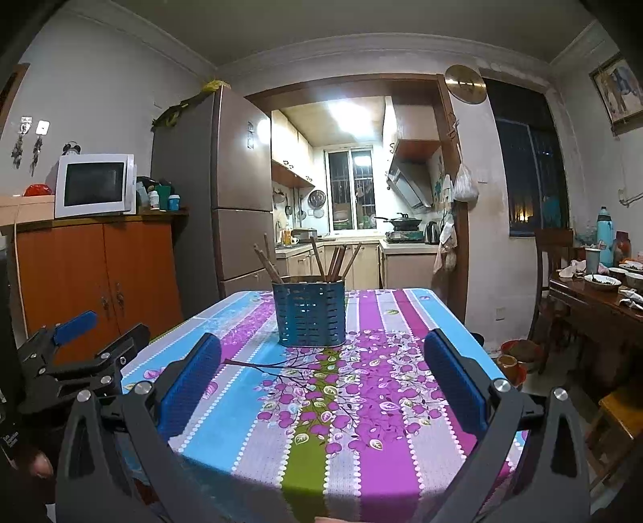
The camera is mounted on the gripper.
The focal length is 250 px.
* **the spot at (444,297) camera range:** 1.80 m
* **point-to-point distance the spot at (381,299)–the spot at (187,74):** 2.14 m
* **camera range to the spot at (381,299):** 0.79 m
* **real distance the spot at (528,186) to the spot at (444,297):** 1.16 m
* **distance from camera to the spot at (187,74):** 1.30 m
